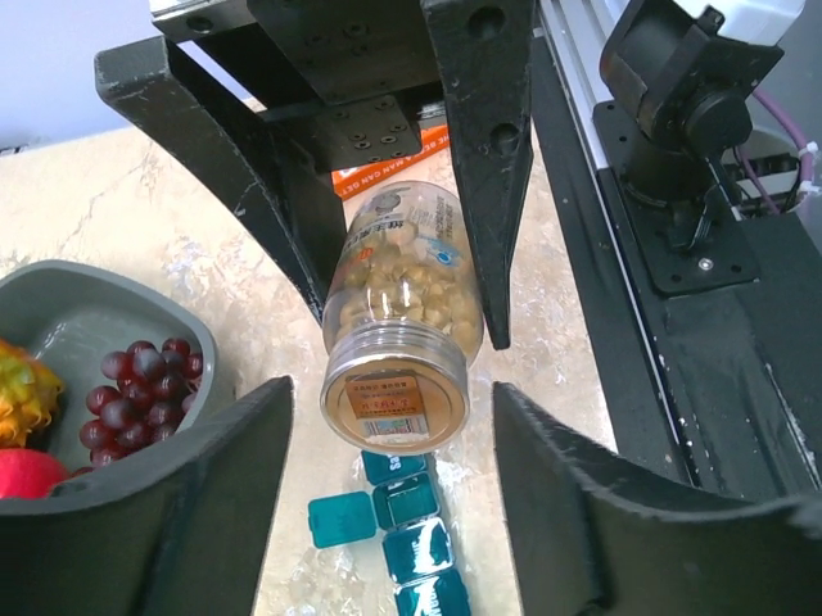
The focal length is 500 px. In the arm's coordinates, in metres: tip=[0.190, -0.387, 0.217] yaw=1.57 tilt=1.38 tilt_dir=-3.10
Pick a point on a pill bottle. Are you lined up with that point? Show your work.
Pill bottle: at (403, 327)
Going straight down, the gripper lands at: (481, 506)
Error right in the picture ≈ 0.010 m, ignoring height (the point only appears left of the landing spot because of the viewpoint)
Error up in the picture ≈ 0.008 m
Picture right, in the arm's axes = (cos(yaw), sin(yaw)) = (cos(1.57), sin(1.57)) = (0.001, 1.000)
Picture up, in the arm's axes = (-sin(yaw), cos(yaw)) = (-1.000, 0.001)
Move = error right × picture right + error up × picture up = 0.010 × (0.001, 1.000) + 0.008 × (-1.000, 0.001) = (-0.008, 0.010) m
Target = tip + move = (0.190, -0.387) + (-0.008, 0.010) = (0.182, -0.377) m
Distance to move = √((-0.008)² + 0.010²) = 0.013 m
Lined up (within 0.02 m)? 0.013 < 0.02, so yes
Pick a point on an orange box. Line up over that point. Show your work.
Orange box: at (352, 180)
Going straight down, the gripper lands at: (481, 506)
Error right in the picture ≈ -0.093 m
Error up in the picture ≈ 0.278 m
Picture right, in the arm's axes = (cos(yaw), sin(yaw)) = (cos(1.57), sin(1.57)) = (0.001, 1.000)
Picture up, in the arm's axes = (-sin(yaw), cos(yaw)) = (-1.000, 0.001)
Move = error right × picture right + error up × picture up = -0.093 × (0.001, 1.000) + 0.278 × (-1.000, 0.001) = (-0.278, -0.093) m
Target = tip + move = (0.190, -0.387) + (-0.278, -0.093) = (-0.088, -0.480) m
Distance to move = √((-0.278)² + (-0.093)²) = 0.293 m
Lined up already (within 0.02 m)? 0.293 ≥ 0.02, so no
